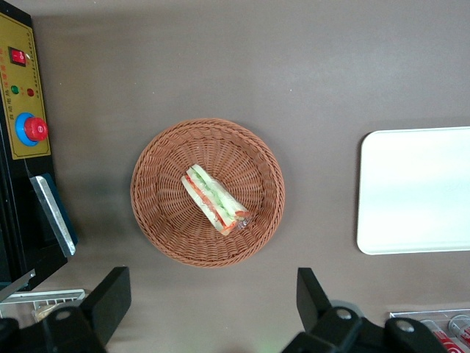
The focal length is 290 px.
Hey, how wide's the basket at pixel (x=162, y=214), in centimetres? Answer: 29.2 centimetres
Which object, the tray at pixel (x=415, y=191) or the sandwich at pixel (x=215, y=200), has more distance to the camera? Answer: the tray
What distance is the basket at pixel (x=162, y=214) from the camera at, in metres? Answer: 0.591 metres
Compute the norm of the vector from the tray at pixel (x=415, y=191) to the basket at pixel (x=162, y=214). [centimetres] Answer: 52.8 centimetres
